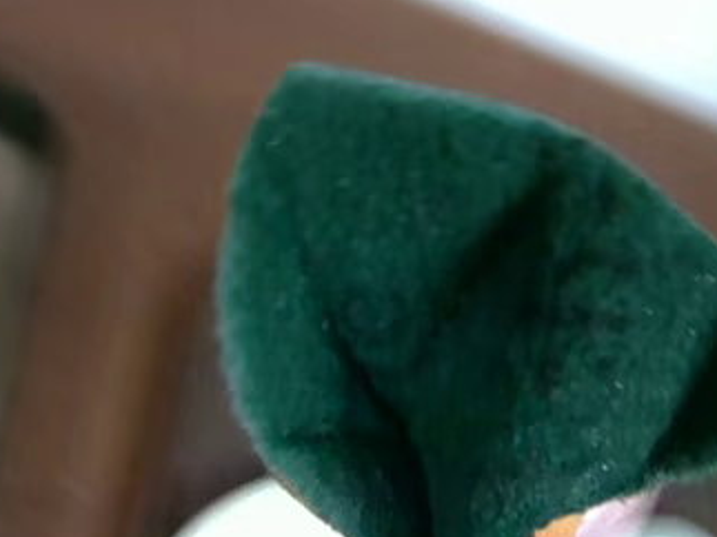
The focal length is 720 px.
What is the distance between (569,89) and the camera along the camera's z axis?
0.571 meters

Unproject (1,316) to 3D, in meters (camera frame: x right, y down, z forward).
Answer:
(-0.162, 0.022, 0.356)

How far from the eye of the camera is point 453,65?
0.529 metres

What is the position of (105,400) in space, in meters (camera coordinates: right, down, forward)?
(-0.119, 0.063, 0.363)

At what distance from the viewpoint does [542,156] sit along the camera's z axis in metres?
0.090

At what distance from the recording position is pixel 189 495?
1.179 feet

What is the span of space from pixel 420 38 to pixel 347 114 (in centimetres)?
45.7

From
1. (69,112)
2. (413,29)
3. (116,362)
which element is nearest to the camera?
(116,362)

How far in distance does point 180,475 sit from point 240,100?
0.220 m

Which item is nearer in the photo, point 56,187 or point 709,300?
point 709,300

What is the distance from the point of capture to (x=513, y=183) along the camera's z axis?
90mm

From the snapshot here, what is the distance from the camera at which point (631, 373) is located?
8.0cm

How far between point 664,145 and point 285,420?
23.27 inches

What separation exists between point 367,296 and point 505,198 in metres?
0.021

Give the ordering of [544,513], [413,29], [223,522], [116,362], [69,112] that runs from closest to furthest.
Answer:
[544,513]
[223,522]
[116,362]
[69,112]
[413,29]

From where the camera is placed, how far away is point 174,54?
44.5cm

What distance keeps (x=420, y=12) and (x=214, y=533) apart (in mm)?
383

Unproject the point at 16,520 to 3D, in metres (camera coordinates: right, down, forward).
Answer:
(-0.146, 0.110, 0.332)

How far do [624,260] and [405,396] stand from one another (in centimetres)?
3.1

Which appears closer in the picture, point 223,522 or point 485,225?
point 485,225

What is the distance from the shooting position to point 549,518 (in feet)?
0.248

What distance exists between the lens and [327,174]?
9.2cm
